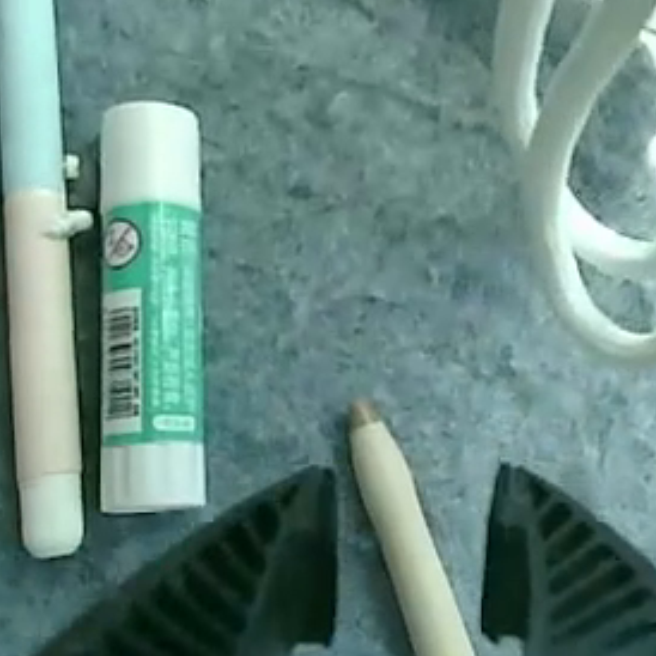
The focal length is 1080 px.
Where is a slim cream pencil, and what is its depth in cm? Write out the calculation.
Position in the image: (434, 638)
Edges: (410, 645), (464, 626)
Span in the image = sqrt((464 - 410)**2 + (645 - 626)**2) = 57 px
Actual span ~ 1.1 cm
Distance from the camera = focal length * actual span / span in the image = 1080 * 1.1 / 57 = 20.8 cm
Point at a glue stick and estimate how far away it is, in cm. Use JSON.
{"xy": [152, 305], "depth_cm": 20.4}
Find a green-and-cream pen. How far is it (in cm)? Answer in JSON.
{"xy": [39, 197], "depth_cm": 21.3}
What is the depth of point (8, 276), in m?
0.21
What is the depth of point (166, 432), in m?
0.20
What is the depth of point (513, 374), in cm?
23.3
